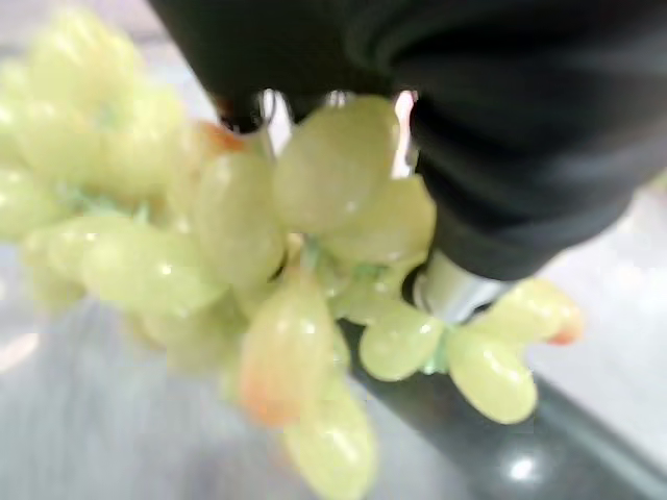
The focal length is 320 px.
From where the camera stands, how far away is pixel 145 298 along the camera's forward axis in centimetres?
9.2

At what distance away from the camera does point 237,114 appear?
8.7 centimetres

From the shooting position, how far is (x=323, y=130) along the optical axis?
74 mm

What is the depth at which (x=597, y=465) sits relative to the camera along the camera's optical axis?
0.15 m

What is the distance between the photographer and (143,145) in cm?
10.6

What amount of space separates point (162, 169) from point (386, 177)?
74 millimetres

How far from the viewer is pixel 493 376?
4.25 inches

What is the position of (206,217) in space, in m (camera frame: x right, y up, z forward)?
(-0.033, 0.013, 0.080)

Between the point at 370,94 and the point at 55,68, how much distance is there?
4.03 inches

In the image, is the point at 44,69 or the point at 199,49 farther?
the point at 44,69

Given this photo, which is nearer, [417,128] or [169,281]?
[417,128]

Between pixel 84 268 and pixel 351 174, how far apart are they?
0.08m

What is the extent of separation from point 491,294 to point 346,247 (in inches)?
1.49

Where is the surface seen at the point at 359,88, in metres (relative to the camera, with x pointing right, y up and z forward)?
(0.004, 0.040, 0.073)

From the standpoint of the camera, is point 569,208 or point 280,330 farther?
point 280,330

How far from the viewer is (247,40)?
62mm

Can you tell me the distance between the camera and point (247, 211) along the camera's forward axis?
0.264 feet

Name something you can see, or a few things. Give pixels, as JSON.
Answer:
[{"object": "grapes", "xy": [292, 282]}]
